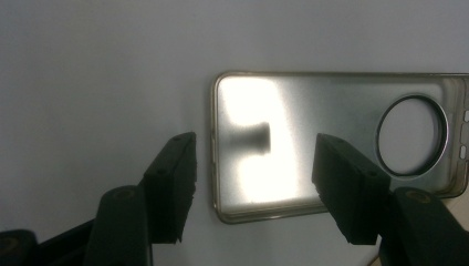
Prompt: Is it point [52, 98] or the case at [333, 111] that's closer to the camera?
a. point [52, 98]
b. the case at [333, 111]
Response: a. point [52, 98]

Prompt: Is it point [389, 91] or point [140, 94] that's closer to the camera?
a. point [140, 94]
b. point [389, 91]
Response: a. point [140, 94]

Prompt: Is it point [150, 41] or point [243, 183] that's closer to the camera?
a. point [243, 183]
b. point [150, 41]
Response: b. point [150, 41]

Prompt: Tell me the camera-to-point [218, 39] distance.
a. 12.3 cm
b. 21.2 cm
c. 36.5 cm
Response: a. 12.3 cm

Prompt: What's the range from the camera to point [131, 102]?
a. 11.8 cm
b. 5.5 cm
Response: a. 11.8 cm

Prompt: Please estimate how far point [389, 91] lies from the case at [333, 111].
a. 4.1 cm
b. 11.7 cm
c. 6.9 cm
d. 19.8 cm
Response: a. 4.1 cm

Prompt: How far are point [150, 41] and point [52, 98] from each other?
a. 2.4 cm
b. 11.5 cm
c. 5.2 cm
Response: c. 5.2 cm

